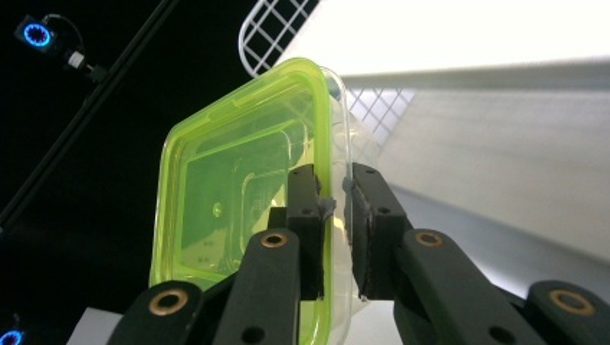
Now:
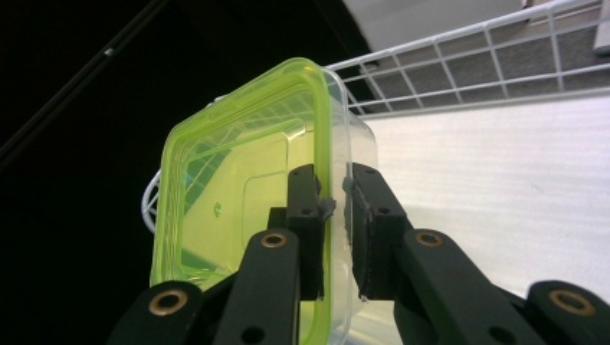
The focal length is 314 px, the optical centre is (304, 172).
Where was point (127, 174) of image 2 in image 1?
[223, 82]
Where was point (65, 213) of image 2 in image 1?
[174, 113]
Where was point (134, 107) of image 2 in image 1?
[229, 13]
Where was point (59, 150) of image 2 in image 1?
[168, 54]
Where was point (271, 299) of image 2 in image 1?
on the gripper
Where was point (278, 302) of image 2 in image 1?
on the gripper
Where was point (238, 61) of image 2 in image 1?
out of view
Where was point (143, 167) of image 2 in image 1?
[237, 76]
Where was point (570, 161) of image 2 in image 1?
out of view
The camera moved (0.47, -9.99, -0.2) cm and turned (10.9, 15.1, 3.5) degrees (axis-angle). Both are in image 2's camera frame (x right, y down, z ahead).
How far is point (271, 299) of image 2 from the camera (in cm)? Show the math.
Same point in image 1: it moves with the camera, so can't triangulate
Depth: about 5.5 cm
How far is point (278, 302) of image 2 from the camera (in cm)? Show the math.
Same point in image 1: it moves with the camera, so can't triangulate
Depth: about 5.4 cm
